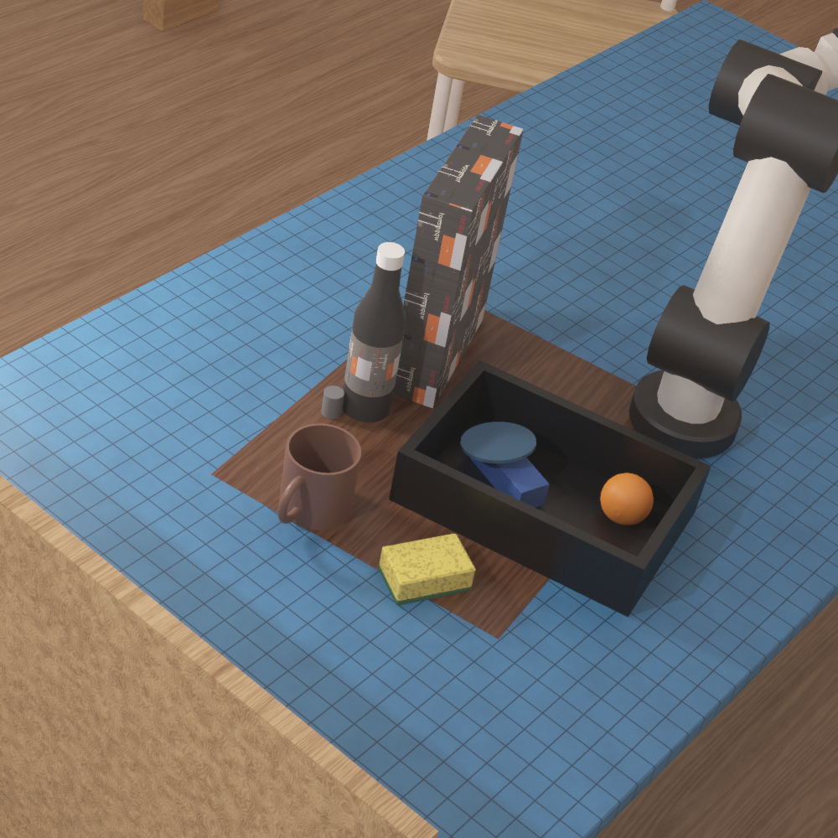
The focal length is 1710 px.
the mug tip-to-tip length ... 0.1 metres
